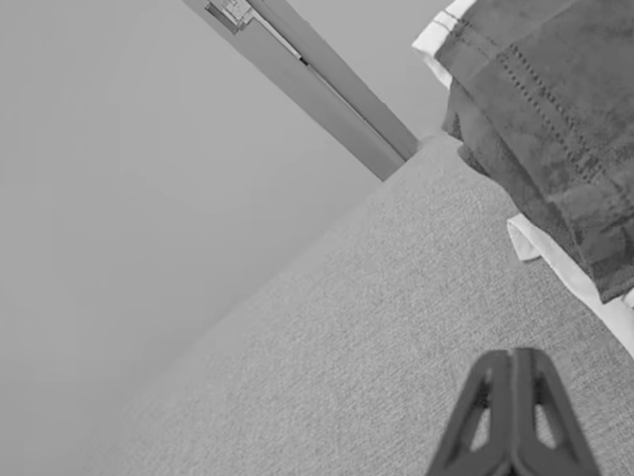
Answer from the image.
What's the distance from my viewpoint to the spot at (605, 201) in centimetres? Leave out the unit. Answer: 14
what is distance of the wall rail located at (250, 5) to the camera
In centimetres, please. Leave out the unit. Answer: 70
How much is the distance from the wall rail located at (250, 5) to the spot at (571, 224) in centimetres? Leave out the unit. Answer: 61
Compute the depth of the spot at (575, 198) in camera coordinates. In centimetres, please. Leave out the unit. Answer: 15
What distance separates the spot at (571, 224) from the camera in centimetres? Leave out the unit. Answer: 14
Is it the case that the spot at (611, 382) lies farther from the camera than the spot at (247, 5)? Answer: no
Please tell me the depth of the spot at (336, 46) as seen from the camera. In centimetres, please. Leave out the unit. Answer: 71
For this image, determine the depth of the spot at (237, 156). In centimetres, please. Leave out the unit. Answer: 78
